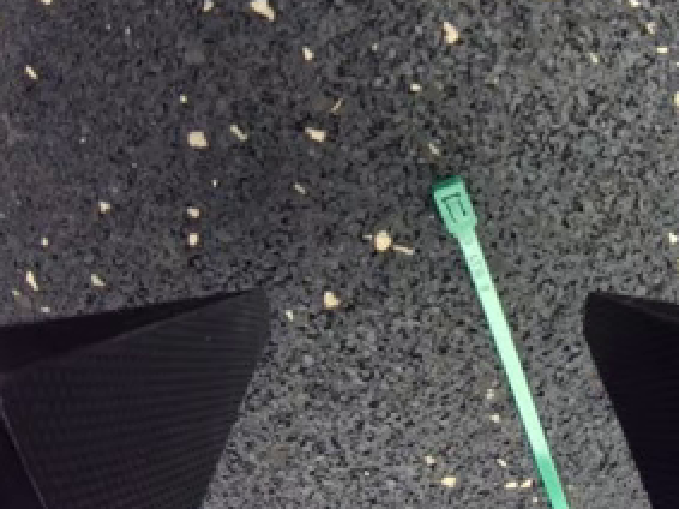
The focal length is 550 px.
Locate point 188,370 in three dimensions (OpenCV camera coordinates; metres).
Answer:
(-0.023, 0.018, 0.079)

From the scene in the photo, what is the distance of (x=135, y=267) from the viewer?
15.4cm

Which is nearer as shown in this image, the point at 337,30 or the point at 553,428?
the point at 337,30

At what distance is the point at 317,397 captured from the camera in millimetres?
157

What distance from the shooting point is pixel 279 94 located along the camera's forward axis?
5.46 inches

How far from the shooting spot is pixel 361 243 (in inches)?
5.74

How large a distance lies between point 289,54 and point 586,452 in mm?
150

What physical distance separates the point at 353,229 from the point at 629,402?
0.083 m

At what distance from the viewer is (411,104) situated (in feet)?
0.447

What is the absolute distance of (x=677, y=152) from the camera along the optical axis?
0.132m

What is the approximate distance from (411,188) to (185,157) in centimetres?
6.2

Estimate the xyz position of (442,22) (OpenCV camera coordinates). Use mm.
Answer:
(26, -60, 131)

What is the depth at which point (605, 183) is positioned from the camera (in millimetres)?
136

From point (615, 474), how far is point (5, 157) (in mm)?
223

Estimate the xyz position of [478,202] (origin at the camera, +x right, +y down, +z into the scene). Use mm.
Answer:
(37, -13, 141)

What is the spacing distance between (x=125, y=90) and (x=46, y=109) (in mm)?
29

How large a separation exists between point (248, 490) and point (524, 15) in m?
0.167

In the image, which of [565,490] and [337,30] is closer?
[337,30]

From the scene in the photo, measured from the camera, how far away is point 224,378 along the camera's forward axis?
9.3 cm

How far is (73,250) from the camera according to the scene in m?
0.155
